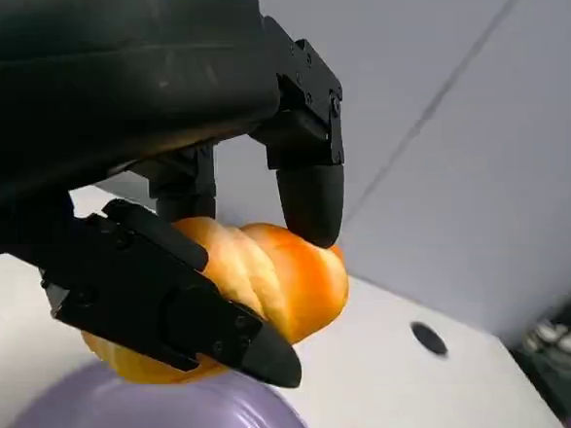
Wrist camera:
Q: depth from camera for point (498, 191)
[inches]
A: Approximately 16.7 inches.
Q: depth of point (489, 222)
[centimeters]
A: Approximately 44.5 centimeters.
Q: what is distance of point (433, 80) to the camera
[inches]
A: Approximately 14.2 inches.
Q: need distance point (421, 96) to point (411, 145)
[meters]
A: Approximately 0.050 meters.
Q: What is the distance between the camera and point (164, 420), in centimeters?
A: Approximately 23.3 centimeters.
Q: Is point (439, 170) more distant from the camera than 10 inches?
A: Yes.
